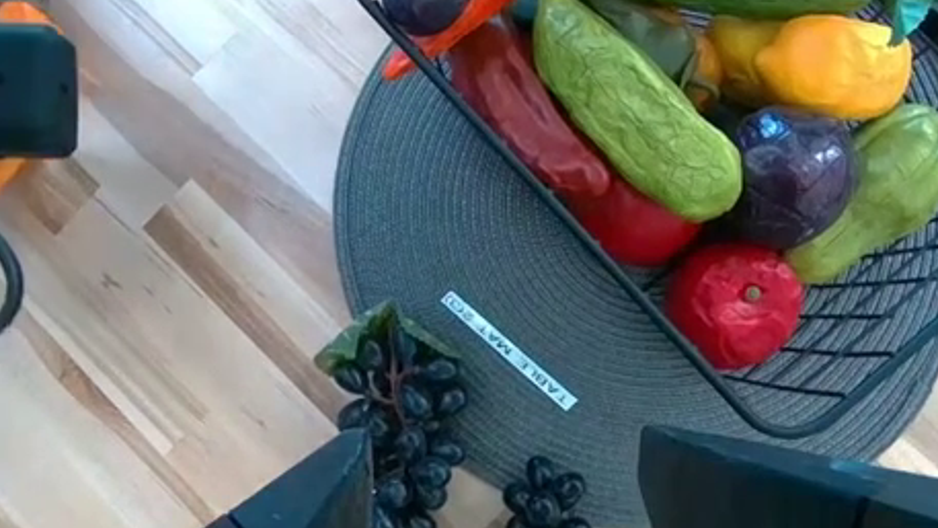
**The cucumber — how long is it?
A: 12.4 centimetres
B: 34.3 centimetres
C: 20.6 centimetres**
A

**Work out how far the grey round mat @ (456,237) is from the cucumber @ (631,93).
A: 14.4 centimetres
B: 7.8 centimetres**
A

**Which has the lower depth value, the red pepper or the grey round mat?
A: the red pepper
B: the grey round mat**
A

